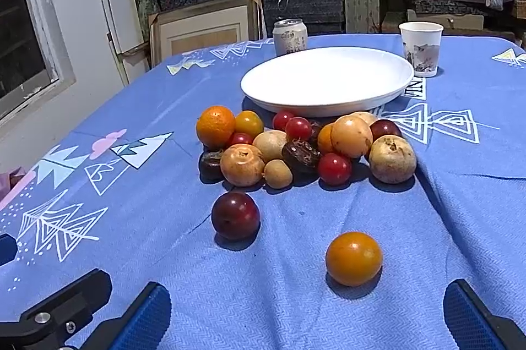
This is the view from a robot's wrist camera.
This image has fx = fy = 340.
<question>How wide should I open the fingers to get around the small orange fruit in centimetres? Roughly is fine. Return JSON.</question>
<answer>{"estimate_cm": 4}</answer>
